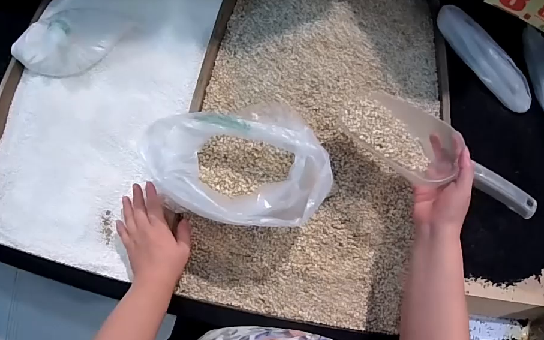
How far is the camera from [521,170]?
588 mm

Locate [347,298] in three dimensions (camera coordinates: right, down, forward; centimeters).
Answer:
(12.1, 19.6, 53.9)

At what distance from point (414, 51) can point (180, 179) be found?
50.0 centimetres

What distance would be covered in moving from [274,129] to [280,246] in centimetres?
19.2

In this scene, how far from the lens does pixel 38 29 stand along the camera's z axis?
1.750 ft

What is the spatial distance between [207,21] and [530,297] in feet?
2.665

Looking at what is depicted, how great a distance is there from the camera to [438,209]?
0.417 m

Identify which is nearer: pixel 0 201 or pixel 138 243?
pixel 138 243

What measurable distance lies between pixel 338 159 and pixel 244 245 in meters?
0.196

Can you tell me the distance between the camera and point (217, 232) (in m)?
0.554

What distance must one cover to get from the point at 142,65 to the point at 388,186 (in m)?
0.470

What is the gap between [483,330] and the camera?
63.4 centimetres

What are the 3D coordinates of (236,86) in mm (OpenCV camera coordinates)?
(-56, -136, 586)

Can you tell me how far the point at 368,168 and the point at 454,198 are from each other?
183mm

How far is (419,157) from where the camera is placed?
19.21 inches

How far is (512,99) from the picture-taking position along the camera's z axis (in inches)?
23.15

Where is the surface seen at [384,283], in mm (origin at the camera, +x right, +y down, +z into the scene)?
(179, 172, 538)

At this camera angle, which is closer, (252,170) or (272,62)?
(252,170)

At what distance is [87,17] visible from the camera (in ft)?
1.969

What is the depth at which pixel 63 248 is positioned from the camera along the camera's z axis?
53.7cm
